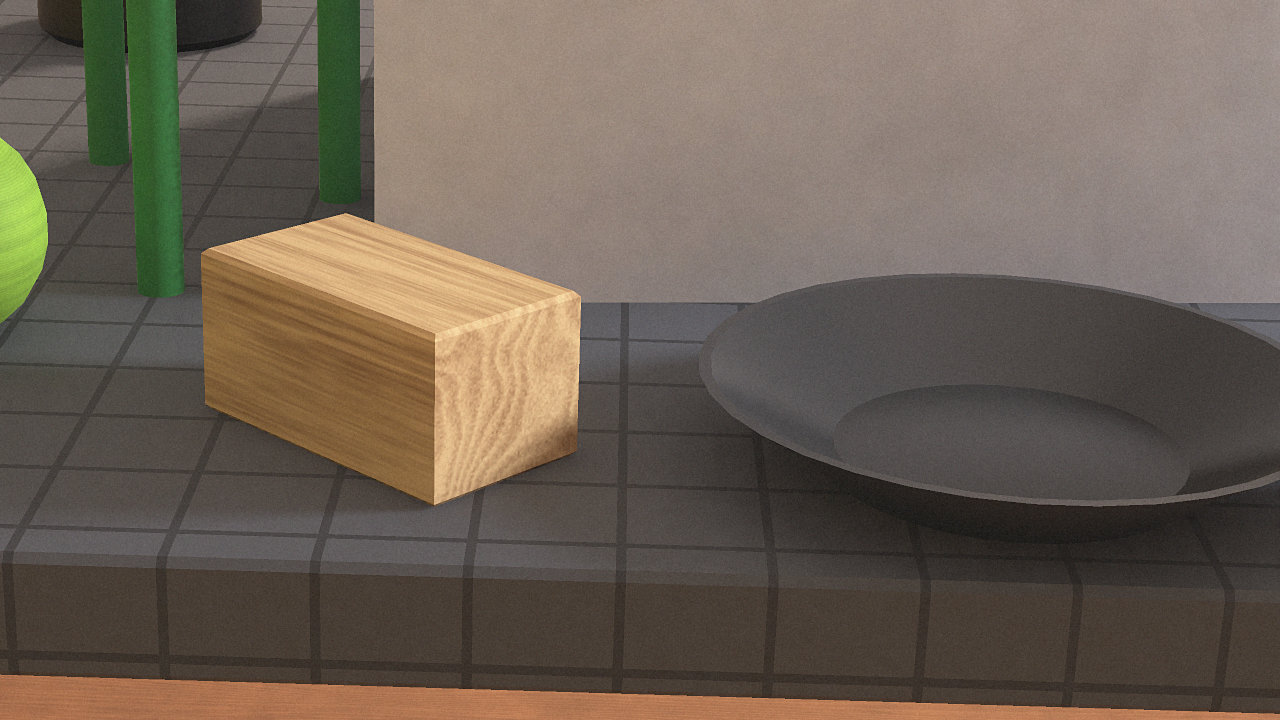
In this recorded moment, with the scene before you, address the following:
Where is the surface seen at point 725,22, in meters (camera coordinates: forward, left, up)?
(0.662, -0.023, 0.092)

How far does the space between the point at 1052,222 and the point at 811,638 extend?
0.683 feet

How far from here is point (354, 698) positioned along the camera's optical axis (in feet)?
7.229

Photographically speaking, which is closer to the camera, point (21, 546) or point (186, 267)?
point (21, 546)

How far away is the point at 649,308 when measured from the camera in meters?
0.684

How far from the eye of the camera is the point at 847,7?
66.4 centimetres

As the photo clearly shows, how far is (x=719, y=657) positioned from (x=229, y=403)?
0.145m

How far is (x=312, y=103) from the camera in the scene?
88.0cm

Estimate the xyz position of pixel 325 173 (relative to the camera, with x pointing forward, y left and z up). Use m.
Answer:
(0.764, 0.099, 0.059)

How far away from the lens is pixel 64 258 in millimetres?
707

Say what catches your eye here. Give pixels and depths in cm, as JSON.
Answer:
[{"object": "plate", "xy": [1006, 401], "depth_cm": 61.5}]

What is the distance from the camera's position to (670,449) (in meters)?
0.588

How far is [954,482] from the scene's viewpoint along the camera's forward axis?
1.853ft

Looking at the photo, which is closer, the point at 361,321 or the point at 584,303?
the point at 361,321

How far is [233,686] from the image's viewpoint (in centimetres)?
221.7

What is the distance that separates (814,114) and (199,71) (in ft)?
1.078

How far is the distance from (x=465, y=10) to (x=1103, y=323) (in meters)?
0.189

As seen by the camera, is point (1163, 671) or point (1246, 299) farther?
point (1246, 299)
